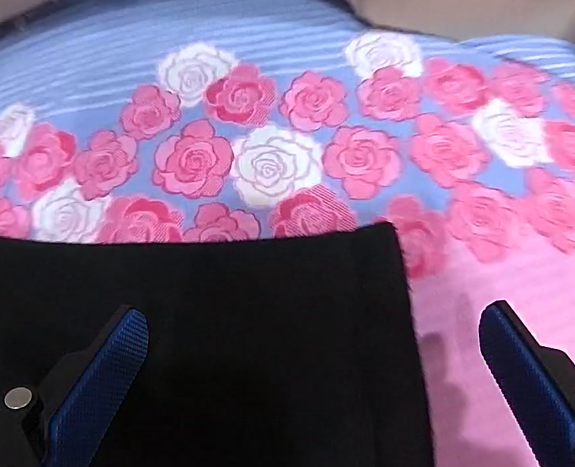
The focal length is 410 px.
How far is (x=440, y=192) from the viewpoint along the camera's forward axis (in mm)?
161

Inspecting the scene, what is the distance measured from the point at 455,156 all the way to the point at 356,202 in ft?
0.166

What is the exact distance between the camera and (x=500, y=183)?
16.0cm

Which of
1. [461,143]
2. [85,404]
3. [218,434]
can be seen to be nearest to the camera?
[85,404]

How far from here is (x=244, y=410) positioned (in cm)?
12.1

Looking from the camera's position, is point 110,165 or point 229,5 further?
point 229,5

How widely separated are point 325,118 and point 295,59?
40mm

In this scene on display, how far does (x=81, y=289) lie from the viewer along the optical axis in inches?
5.51

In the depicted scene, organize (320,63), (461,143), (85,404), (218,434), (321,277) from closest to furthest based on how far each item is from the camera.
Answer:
(85,404)
(218,434)
(321,277)
(461,143)
(320,63)

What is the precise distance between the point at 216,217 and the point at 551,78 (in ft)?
0.634

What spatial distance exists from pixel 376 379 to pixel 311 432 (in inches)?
1.03

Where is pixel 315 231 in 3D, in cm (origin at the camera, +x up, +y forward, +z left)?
(0.1, 15.7, -1.0)

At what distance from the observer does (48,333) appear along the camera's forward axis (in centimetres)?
13.1

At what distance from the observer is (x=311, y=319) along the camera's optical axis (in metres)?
0.133

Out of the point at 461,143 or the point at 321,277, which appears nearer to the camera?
the point at 321,277

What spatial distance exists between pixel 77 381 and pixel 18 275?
0.088 m

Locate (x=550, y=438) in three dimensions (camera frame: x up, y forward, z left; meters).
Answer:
(-0.044, 0.066, -0.053)

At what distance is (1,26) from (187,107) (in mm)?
172

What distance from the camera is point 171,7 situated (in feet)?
0.687

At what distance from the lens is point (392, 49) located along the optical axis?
195 millimetres

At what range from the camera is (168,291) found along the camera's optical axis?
0.460 ft

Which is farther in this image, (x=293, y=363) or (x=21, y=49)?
(x=21, y=49)

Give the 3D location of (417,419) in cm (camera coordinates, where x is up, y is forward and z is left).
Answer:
(-5.8, 11.5, -3.9)
